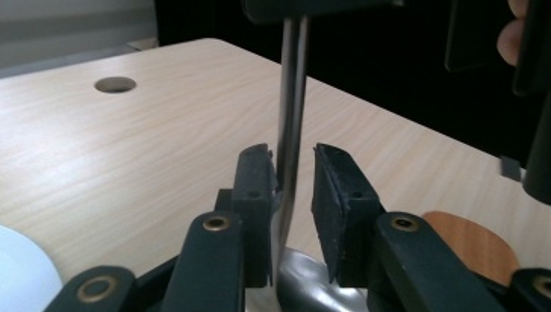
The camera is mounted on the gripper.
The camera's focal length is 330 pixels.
Q1. Is the point at (x=0, y=17) or the point at (x=173, y=223) the nearer one?
A1. The point at (x=173, y=223) is the nearer one.

Q2. What is the distance between the camera and the point at (x=3, y=227)? A rough figure will do.
A2. The camera is 0.20 m from the point at (x=3, y=227).

Q3. Find the depth of the point at (x=159, y=143). A rough figure will do.
A3. About 0.32 m from the camera.

Q4. Estimate the distance between the camera and the point at (x=197, y=168). A rough figure will do.
A4. The depth is 0.29 m.

Q5. please estimate depth for the point at (x=6, y=223)
A rough figure will do.
A5. The depth is 0.22 m.

